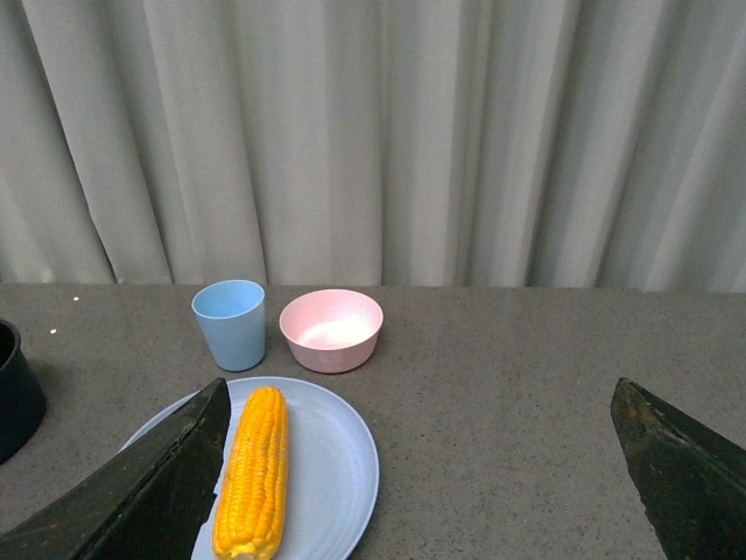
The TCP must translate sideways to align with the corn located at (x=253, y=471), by 100 millimeters to the left.
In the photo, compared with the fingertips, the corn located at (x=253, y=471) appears lower.
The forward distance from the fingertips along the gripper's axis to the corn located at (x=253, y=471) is 157 millimeters.
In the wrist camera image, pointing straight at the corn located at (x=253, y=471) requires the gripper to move down.
